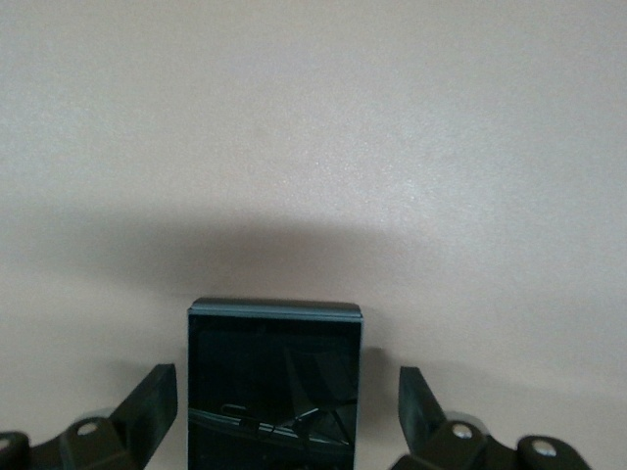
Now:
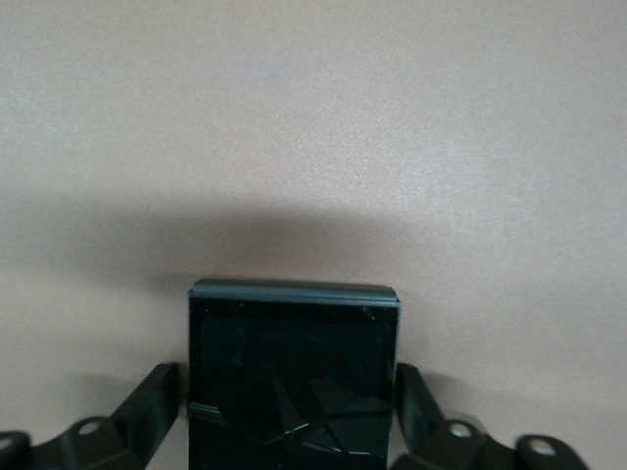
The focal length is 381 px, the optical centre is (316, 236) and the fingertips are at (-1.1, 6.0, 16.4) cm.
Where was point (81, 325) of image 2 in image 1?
[97, 317]
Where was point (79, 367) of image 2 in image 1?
[94, 352]
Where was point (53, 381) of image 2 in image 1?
[71, 364]
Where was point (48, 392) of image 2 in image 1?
[67, 373]
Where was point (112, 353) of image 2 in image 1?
[125, 342]
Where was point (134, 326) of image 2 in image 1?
[145, 320]
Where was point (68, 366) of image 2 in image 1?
[83, 351]
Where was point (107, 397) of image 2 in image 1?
[120, 378]
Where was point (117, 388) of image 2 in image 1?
[129, 371]
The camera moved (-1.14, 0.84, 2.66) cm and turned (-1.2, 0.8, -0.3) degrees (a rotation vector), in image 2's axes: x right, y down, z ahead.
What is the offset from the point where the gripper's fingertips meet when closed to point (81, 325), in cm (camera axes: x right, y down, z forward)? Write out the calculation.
In image 1: (97, 317)
Lens distortion: too large to triangulate
Depth: about 14.4 cm
Right of the camera = (x - centre x) * depth / focal length = (81 - 316) * 14.4 / 381 = -8.9 cm
Down from the camera = (y - centre y) * depth / focal length = (325 - 236) * 14.4 / 381 = 3.4 cm
Offset = (right, down, depth) - fingertips = (-8.9, 3.4, 14.4) - (-1.1, 6.0, 16.4) = (-7.8, -2.6, -2.0) cm
Between the fingers? no
